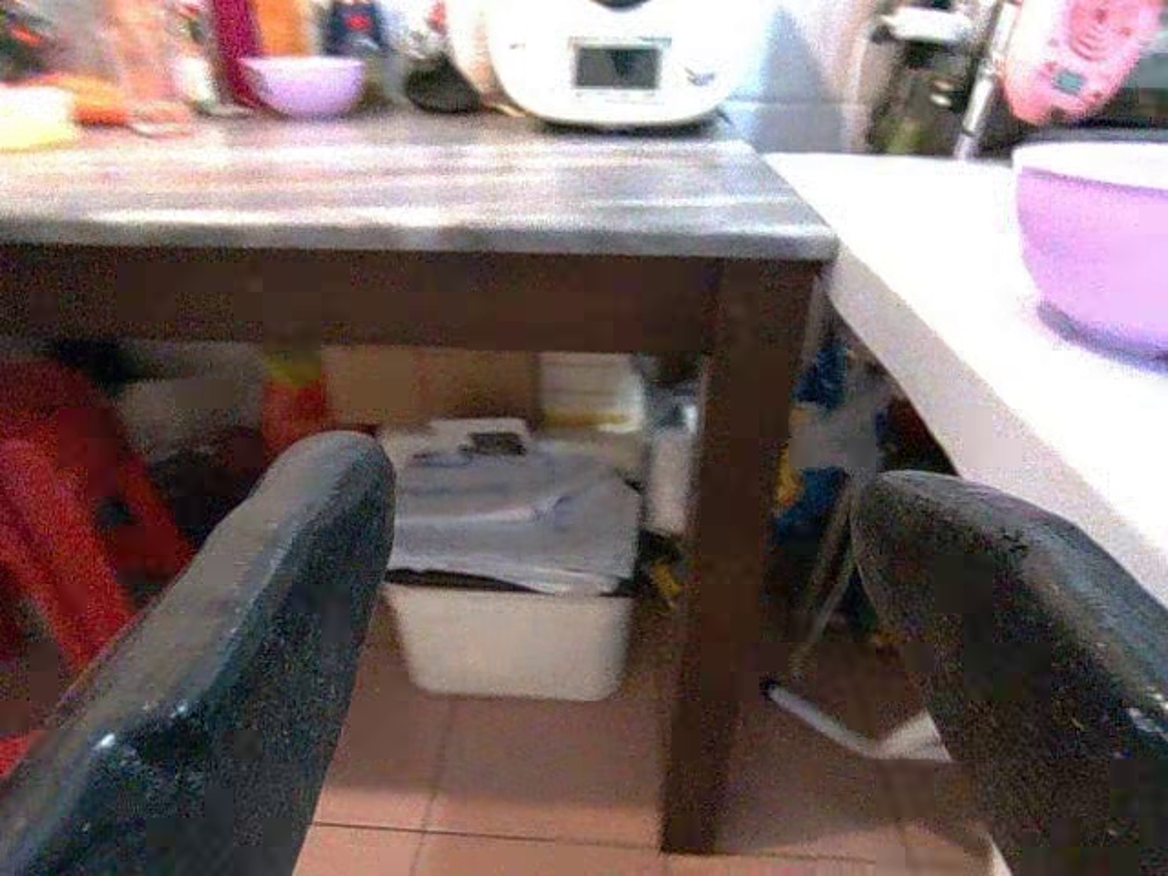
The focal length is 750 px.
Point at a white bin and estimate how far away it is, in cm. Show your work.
Location: (521, 619)
Opposite edges: (396, 637), (627, 651)
Span in the image = √((627 − 396)² + (651 − 637)²) = 231 px
True span ≈ 30.4 cm
Depth = focal length × true span ÷ span in the image = 750 × 30.4 ÷ 231 = 98.7 cm
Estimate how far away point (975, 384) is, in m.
0.268
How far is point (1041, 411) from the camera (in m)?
0.237
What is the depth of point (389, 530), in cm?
10.0
